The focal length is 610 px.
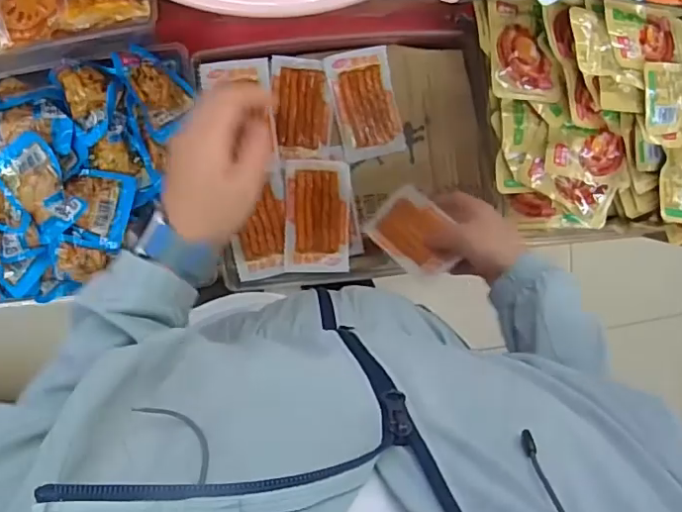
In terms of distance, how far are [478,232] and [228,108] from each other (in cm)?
26.9

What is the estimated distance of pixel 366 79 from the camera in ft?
2.11

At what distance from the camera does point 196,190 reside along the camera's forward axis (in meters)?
0.40

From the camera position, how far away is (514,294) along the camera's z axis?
0.52m

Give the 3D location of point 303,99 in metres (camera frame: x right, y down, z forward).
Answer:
(-0.036, -0.165, 0.631)

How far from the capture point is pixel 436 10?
64.7 centimetres

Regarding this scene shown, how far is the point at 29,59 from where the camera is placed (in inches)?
21.05

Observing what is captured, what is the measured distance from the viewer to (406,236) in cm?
62.2

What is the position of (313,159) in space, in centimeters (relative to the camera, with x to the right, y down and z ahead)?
(-2.8, -10.4, 65.6)

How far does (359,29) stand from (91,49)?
280mm

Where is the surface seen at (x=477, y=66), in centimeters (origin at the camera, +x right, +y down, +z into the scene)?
(15.5, -20.4, 63.9)

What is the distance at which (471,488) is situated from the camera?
0.781ft

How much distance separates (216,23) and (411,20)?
8.33 inches

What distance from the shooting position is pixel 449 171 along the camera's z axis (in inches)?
27.09

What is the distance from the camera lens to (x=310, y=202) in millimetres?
650

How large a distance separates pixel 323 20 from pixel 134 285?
0.37 metres

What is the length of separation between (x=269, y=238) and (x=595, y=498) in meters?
0.47
